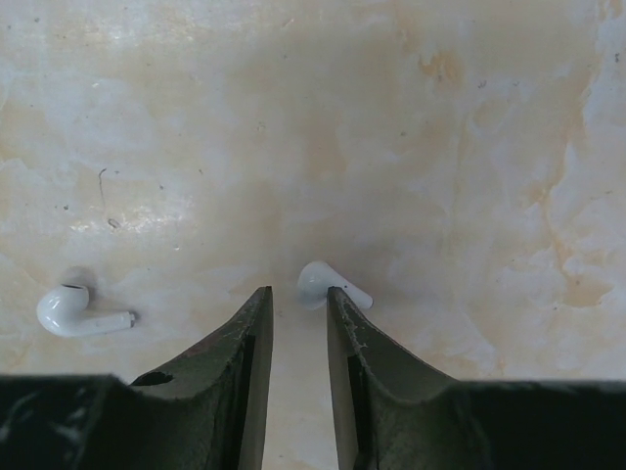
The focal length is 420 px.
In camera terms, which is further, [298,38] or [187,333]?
[187,333]

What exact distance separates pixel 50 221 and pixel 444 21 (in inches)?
5.82

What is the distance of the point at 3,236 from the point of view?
0.478 ft

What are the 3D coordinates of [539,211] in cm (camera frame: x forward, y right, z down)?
(16.2, 8.7, -0.9)

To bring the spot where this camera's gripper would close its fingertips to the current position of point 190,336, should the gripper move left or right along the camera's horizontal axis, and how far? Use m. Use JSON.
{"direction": "left", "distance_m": 0.044}

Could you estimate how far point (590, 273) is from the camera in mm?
174

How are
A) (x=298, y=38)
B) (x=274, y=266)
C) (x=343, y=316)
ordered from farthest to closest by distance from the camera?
(x=274, y=266) → (x=298, y=38) → (x=343, y=316)

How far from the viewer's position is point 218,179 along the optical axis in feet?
0.478

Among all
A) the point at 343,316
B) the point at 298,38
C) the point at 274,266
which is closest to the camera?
the point at 343,316

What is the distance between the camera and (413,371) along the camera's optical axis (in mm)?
77

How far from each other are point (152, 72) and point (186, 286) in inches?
2.96

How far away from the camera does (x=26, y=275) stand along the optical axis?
15.2 cm

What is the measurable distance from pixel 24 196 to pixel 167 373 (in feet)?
0.341

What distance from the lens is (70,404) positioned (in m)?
0.032

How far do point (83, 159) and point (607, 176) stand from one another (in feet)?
0.618

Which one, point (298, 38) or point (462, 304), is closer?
point (298, 38)

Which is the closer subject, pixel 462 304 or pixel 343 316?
pixel 343 316

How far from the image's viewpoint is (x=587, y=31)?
13.9 cm

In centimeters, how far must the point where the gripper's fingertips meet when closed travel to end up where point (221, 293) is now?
3.3

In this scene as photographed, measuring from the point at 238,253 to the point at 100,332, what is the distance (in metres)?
0.058

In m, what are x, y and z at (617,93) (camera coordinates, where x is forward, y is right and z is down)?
(0.148, 0.107, -0.050)

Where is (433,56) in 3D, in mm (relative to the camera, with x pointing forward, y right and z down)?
(138, 39, -58)

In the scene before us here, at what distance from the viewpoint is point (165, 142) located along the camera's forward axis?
140mm

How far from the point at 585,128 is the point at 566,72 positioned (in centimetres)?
2.2

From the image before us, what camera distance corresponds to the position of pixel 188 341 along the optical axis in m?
0.168

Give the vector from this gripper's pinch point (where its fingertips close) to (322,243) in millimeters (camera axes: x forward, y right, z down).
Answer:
(9, 8, -18)

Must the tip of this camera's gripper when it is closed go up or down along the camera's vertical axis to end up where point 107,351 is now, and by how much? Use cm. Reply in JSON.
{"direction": "down", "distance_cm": 2.4}
